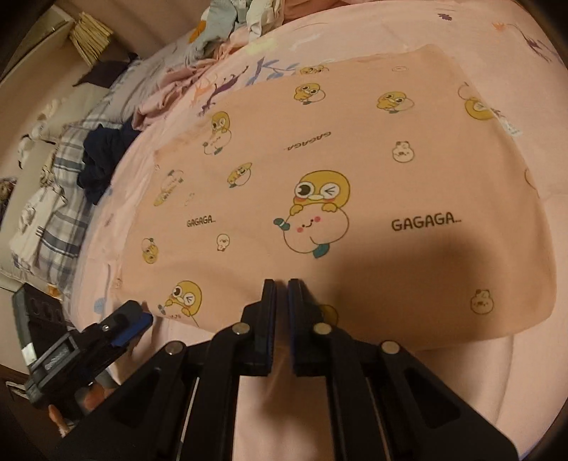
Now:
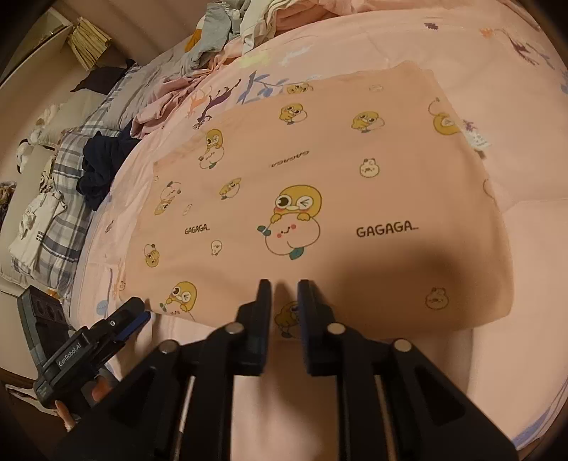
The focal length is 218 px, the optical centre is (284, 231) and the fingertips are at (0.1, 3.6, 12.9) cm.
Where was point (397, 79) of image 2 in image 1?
[422, 61]
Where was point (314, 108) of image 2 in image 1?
[332, 88]
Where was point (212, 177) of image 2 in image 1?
[218, 163]
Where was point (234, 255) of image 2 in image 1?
[244, 251]
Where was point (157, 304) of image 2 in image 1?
[155, 306]
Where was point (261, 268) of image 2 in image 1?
[277, 268]
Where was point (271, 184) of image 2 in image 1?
[287, 170]
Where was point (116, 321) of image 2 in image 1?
[110, 325]
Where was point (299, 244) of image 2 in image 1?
[325, 239]
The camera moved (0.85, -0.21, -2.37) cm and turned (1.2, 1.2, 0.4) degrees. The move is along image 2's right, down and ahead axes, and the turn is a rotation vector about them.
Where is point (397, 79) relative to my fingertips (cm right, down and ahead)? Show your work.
Match in image 1: (422, 61)
Lens distortion: too large to triangulate
Depth by eye: about 13.7 cm
Right of the camera: about 9.9 cm
Down from the camera: about -13.4 cm
From the fingertips = (right, down, depth) - fingertips = (9.9, -13.4, 13.7) - (0.1, 3.6, 12.9) = (9.8, -17.0, 0.8) cm
If I closed now, would that point be between the fingertips? no
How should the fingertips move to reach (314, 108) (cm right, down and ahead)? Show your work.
Match in image 1: (332, 88)
Lens distortion: too large to triangulate
Depth by eye: about 16.8 cm
Right of the camera: about 2.6 cm
Down from the camera: about -10.8 cm
From the fingertips = (right, down, depth) - fingertips = (2.6, -10.8, 16.8) - (0.1, 3.6, 12.9) = (2.5, -14.4, 3.9) cm
If I closed now, would that point be between the fingertips? no
